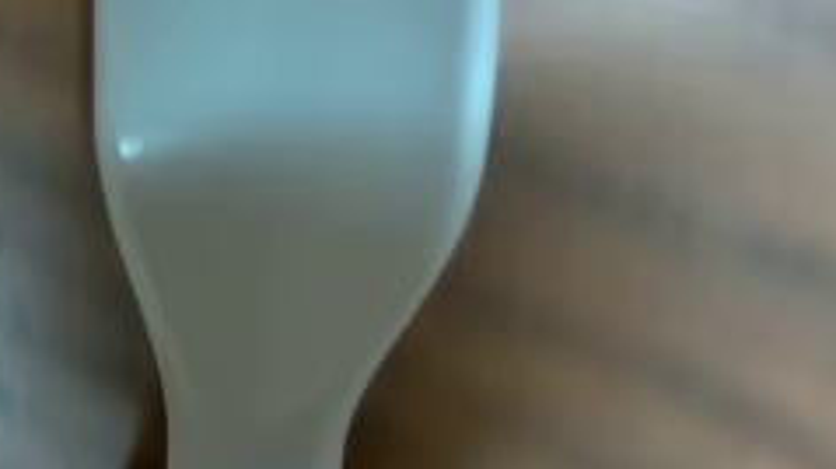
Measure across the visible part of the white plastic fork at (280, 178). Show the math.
Real span ~ 2.6 cm
Opposite edges: (103, 178), (480, 178)
Span in pixels = 480 - 103 = 377 px
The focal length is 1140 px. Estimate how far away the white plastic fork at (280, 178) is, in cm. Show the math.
Depth = focal length * real span / span in pixels = 1140 * 2.6 / 377 = 7.9 cm
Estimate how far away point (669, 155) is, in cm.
7.9
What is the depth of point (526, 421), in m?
0.089
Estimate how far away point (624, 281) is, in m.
0.084
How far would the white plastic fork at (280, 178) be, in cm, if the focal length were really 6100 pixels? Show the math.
Depth = focal length * real span / span in pixels = 6100 * 2.6 / 377 = 42.1 cm
